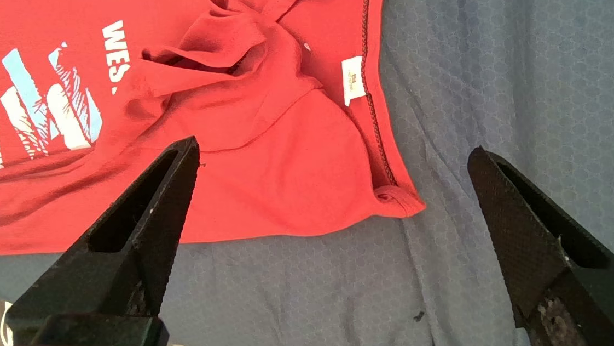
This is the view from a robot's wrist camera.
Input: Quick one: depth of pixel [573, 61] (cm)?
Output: It's 19.7 cm away.
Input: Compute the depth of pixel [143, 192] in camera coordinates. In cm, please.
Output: Roughly 8.9 cm.
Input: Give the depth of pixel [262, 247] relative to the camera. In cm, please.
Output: The depth is 27.8 cm.
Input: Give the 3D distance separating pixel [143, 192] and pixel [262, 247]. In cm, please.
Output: Best guess: 19.6 cm.
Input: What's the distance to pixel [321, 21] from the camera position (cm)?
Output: Somewhere near 23.2 cm.
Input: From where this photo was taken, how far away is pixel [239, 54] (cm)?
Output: 23.6 cm or so.
